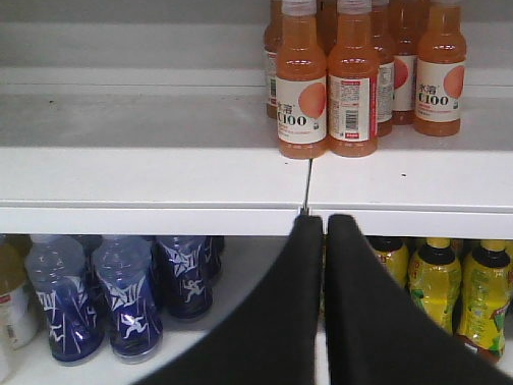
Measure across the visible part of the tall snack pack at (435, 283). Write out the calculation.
Real size ≈ 6.5 cm
Edge pixels: (409, 280), (459, 287)
Apparent size = sqrt((459 - 409)^2 + (287 - 280)^2) = 50 px
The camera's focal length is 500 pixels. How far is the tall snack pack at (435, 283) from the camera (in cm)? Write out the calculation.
Depth = focal length * real size / apparent size = 500 * 6.5 / 50 = 65.0 cm
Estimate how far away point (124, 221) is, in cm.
54.5
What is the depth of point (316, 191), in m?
0.567
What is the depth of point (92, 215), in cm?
54.2
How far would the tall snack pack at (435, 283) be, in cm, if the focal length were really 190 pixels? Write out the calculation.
Depth = focal length * real size / apparent size = 190 * 6.5 / 50 = 24.7 cm
